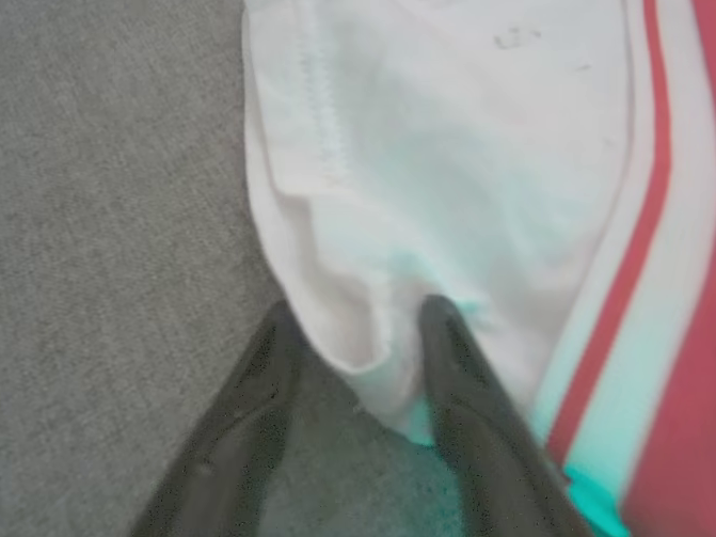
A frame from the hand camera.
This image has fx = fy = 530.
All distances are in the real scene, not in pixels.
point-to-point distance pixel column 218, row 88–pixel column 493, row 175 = 7.2 cm
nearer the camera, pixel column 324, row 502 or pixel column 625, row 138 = Pixel column 324, row 502
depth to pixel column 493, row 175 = 11.2 cm
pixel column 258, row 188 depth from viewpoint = 11.6 cm
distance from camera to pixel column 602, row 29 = 14.4 cm
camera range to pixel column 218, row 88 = 13.3 cm
